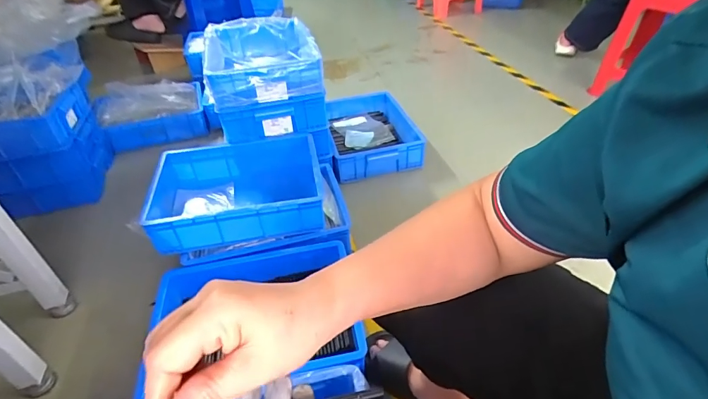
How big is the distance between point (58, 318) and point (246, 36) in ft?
3.325

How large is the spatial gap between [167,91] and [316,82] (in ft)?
3.119

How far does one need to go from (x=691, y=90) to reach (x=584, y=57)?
221.7 cm

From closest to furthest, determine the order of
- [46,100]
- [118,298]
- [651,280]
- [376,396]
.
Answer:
[651,280]
[376,396]
[118,298]
[46,100]

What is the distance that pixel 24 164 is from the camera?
127.5 cm

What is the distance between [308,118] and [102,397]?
805 mm

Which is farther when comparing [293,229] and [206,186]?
[206,186]

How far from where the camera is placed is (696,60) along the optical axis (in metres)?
0.198

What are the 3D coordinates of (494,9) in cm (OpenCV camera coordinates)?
(87.8, -118.4, 246.3)

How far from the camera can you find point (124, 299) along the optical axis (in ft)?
3.745

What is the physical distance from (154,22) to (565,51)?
2209mm

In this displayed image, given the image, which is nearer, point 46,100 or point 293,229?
point 293,229

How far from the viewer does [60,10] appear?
1.653m

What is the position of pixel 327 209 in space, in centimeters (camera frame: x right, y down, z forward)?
(-6.7, 2.4, 107.4)

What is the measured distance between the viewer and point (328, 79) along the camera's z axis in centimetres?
213.7

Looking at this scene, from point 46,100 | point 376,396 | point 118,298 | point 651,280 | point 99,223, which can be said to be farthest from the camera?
point 99,223

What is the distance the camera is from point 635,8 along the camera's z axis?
1421 mm

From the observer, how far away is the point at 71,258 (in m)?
1.323

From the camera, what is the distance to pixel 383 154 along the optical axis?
1291 mm

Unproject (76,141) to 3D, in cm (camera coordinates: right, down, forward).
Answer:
(-89.2, -18.9, 135.9)

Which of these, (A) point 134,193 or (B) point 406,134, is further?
(A) point 134,193

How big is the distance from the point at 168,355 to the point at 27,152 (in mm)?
1360

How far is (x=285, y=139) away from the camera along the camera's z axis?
3.884 feet
